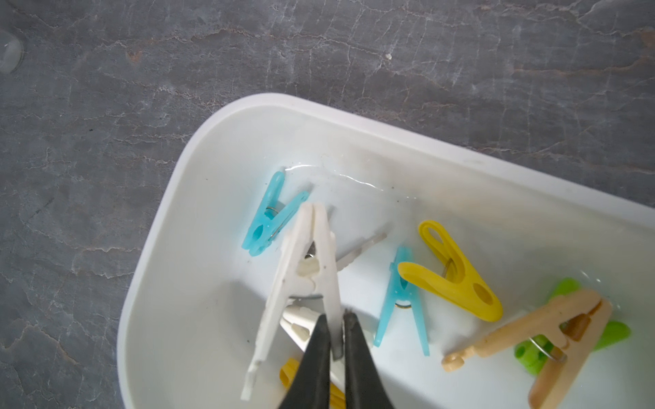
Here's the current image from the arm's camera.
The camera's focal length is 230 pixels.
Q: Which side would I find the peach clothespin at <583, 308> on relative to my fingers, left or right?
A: right
